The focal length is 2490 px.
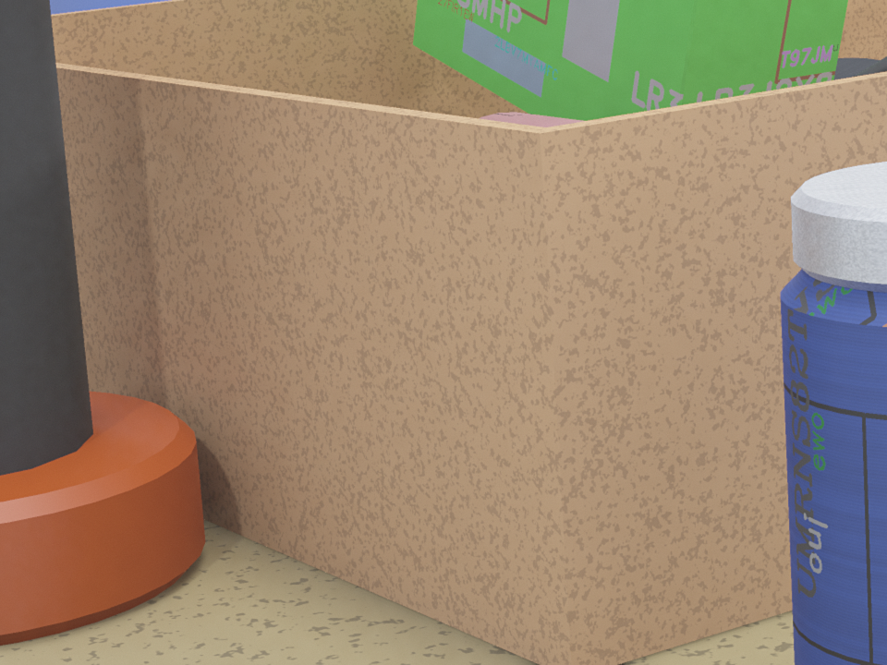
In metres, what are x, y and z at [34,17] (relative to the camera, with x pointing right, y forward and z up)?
(-0.099, 0.605, 0.077)

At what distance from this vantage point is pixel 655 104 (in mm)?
823

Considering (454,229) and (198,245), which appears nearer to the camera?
(454,229)

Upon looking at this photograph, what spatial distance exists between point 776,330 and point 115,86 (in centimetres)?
21.2

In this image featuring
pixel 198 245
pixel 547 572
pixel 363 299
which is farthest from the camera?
pixel 198 245

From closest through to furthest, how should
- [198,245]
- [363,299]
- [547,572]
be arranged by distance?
[547,572], [363,299], [198,245]

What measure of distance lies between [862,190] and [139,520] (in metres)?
0.227

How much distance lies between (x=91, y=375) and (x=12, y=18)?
156 mm

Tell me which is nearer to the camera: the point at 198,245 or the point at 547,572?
the point at 547,572

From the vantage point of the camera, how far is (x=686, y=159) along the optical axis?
0.540m

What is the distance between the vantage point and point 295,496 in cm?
63.5

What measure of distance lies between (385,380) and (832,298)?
166 mm

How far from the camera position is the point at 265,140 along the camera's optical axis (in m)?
0.615

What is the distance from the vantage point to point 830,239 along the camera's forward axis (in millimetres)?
442

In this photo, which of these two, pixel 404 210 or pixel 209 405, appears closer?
pixel 404 210

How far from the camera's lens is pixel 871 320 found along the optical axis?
43.5cm

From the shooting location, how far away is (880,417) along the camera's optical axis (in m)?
0.438

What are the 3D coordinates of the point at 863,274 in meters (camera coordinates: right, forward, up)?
(0.074, 0.437, 0.010)

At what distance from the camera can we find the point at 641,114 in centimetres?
53.4

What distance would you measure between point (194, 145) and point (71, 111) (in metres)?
0.073

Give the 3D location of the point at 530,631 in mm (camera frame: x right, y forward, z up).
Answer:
(19, 554, -66)

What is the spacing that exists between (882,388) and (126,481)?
0.753ft

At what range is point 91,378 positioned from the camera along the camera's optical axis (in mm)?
727
